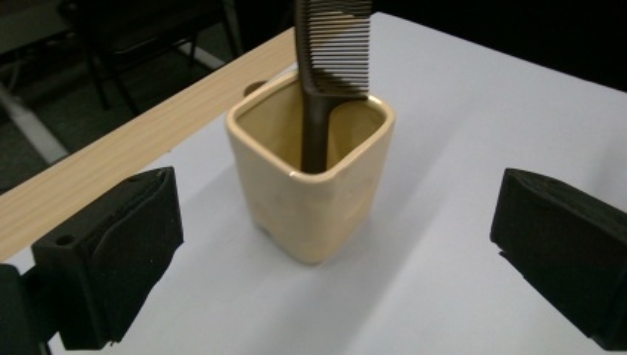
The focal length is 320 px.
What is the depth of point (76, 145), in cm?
119.0
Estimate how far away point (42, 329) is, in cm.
5.7
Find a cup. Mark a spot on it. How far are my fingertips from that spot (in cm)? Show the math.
Where the fingertips would meet: at (342, 196), depth ~ 11.2 cm
Cup: at (309, 207), depth ~ 17.8 cm
Ahead = object depth - fingertip depth = 17.8 - 11.2 = 6.6 cm
Right of the fingertips ~ -1.2 cm
Down from the fingertips ~ 1.1 cm
Straight-line distance = sqrt(ahead**2 + right**2 + down**2) = sqrt(6.6**2 + (-1.2)**2 + 1.1**2) = 6.8 cm
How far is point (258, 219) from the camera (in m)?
0.25
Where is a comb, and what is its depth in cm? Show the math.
Position in the image: (331, 22)
Edges: (302, 86), (367, 86)
Span in pixels = 367 - 302 = 65 px
Physical span ~ 4.2 cm
Distance = focal length * physical span / span in pixels = 320 * 4.2 / 65 = 20.7 cm
